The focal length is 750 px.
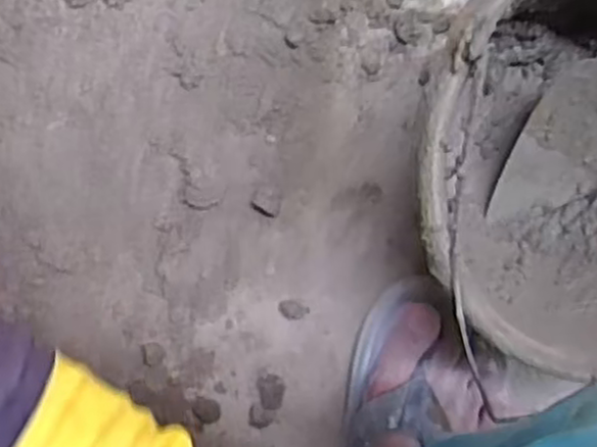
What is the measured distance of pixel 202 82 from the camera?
0.520m

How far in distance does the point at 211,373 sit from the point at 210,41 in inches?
9.58

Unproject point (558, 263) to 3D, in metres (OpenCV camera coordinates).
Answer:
(0.163, 0.025, 0.496)

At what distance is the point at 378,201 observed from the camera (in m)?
0.540

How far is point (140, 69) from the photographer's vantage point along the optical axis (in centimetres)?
51.8

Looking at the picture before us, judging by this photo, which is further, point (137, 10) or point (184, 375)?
point (184, 375)

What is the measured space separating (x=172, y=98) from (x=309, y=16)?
0.110m

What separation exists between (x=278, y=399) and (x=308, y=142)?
0.193 metres

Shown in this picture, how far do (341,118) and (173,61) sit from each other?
0.125m

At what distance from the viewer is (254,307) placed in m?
0.552

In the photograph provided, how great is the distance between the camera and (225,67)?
520 mm

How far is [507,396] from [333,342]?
12.5cm

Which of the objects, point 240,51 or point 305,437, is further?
point 305,437

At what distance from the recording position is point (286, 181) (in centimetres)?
53.6

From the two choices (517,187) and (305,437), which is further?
(305,437)

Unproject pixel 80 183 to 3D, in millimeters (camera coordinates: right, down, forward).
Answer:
(-159, -29, 530)

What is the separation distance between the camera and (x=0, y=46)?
19.85 inches

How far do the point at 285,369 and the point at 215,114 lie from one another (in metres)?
0.196

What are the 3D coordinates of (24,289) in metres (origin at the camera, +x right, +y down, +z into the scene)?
(-0.203, 0.048, 0.537)

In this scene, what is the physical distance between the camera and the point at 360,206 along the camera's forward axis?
0.543 meters

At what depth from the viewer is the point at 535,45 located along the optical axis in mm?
512
